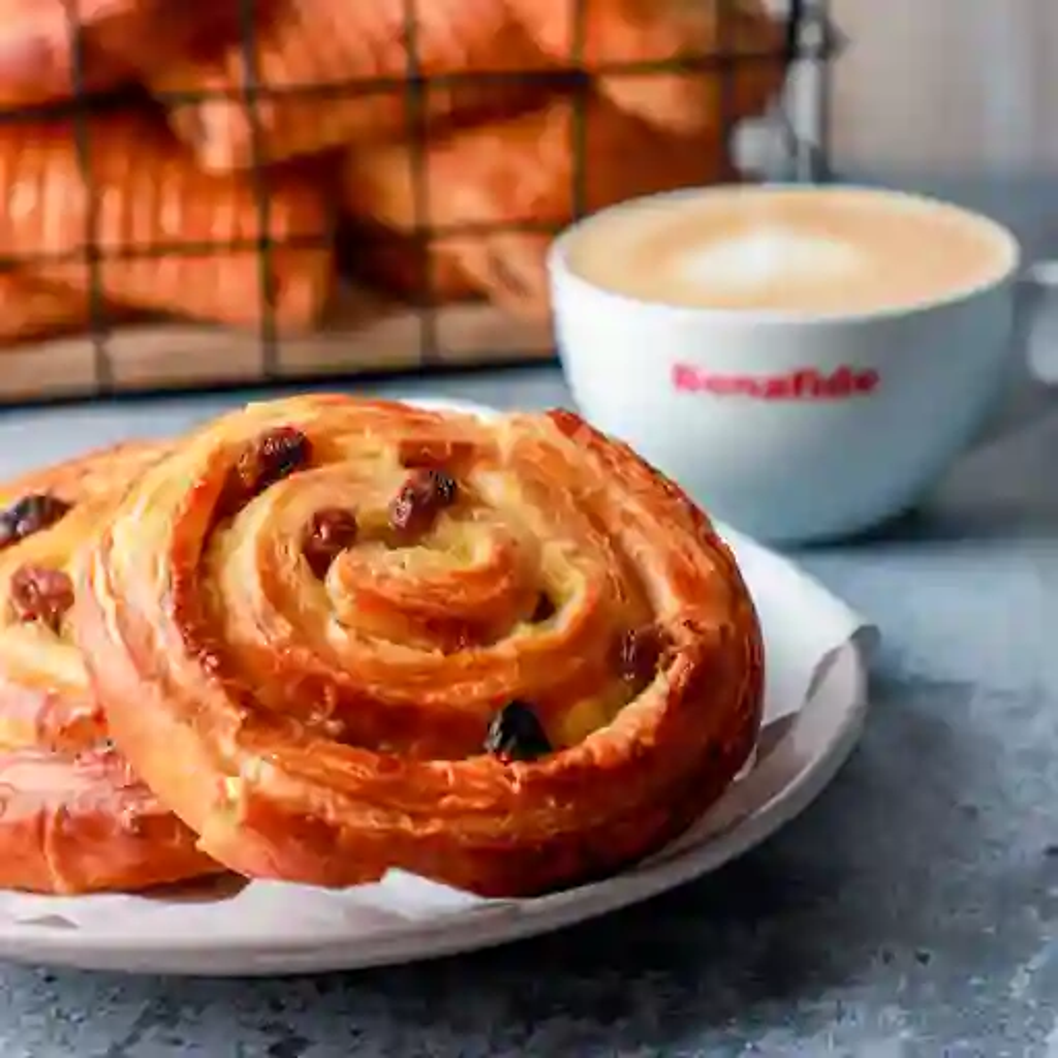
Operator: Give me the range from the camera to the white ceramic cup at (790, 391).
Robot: 25.1 inches
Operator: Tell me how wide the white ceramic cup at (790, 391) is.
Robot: 3.5 inches
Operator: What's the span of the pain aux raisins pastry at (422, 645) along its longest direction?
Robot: 4.4 inches
